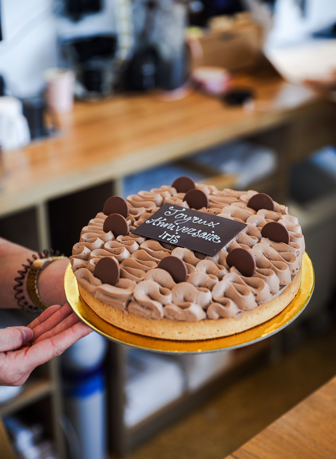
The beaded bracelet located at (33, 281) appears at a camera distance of 36 inches.
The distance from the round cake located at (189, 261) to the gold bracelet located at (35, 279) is 9 inches.
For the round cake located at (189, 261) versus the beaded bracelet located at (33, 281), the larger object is the round cake.
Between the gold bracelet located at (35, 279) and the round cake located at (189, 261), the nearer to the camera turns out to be the round cake.
